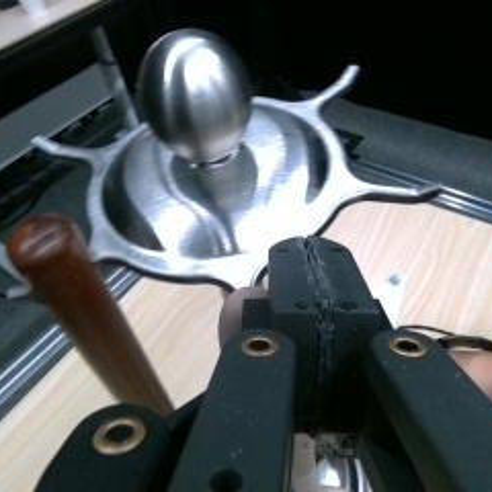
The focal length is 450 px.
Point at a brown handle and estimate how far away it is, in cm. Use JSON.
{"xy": [48, 249], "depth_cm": 9.9}
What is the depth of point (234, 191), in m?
0.143
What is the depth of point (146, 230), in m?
0.139
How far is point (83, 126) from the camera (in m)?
2.217
